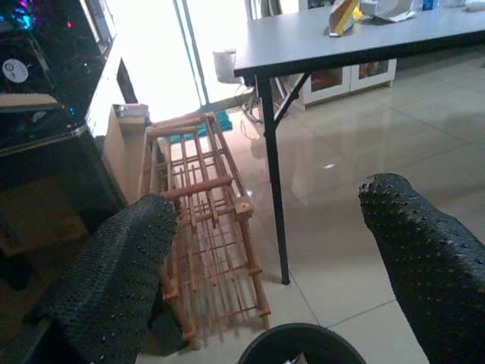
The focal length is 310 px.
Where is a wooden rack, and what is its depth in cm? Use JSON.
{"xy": [209, 274], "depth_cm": 100.5}
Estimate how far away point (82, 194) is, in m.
0.541
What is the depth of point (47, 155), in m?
0.486
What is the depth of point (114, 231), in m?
0.073
